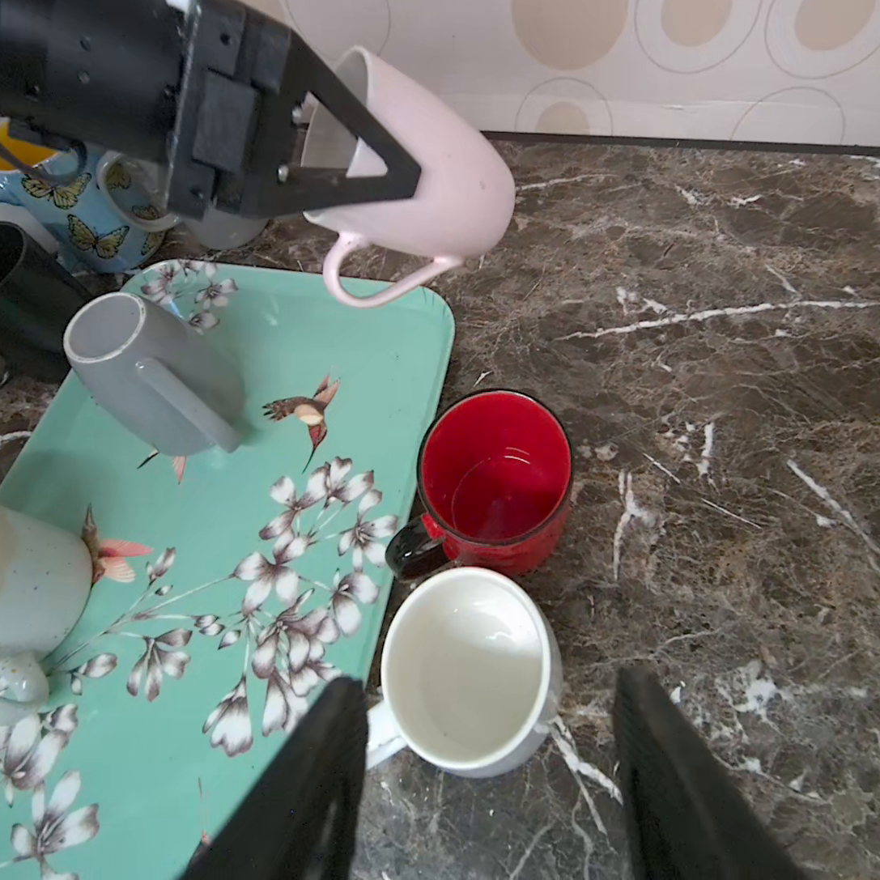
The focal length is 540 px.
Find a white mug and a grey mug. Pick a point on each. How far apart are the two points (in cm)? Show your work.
White mug: pixel (472, 659), depth ≈ 26.6 cm
Grey mug: pixel (154, 371), depth ≈ 34.4 cm
Difference in the image plane ≈ 24.4 cm
Depth difference = 34.4 - 26.6 = 7.8 cm
Total distance = √(difference in the image plane² + depth difference²) = √(24.4² + 7.8²) = 25.6 cm
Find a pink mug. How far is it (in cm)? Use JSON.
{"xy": [445, 223], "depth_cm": 28.6}
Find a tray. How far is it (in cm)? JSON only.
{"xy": [240, 591], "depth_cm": 36.2}
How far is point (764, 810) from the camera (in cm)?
28.9
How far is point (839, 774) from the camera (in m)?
0.294
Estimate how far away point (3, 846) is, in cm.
30.7
